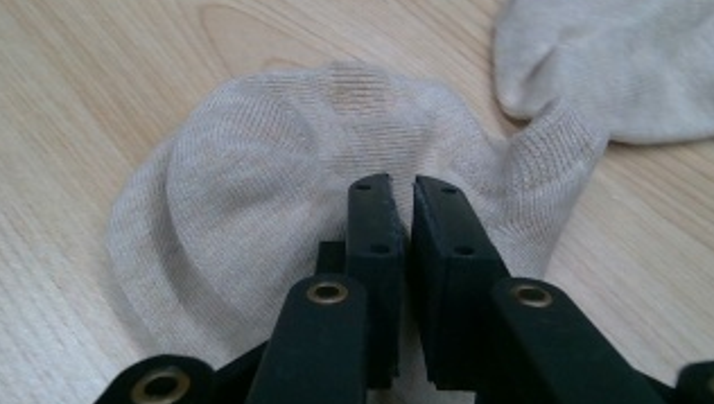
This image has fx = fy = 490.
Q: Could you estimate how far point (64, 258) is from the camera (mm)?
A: It's about 109 millimeters away.
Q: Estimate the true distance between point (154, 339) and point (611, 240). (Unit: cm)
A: Looks like 10.6 centimeters.
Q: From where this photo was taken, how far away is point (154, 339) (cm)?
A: Looks like 9.0 centimeters.
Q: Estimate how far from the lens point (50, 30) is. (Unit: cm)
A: Roughly 13.9 centimeters.
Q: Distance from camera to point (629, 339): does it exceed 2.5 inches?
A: Yep.
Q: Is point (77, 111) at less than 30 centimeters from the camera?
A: Yep.
